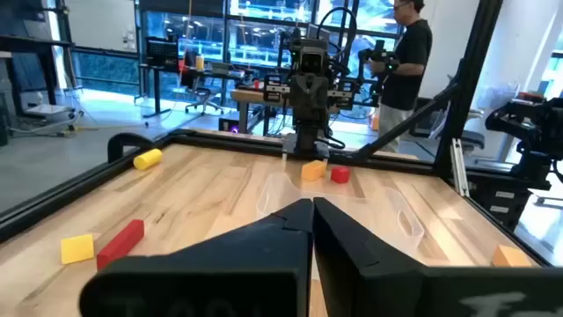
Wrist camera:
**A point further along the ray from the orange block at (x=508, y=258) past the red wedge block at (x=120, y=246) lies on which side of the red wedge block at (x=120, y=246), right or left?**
Left.

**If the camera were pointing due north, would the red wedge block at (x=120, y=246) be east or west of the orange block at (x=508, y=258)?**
West.

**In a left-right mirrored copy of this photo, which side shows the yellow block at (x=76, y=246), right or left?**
Right.

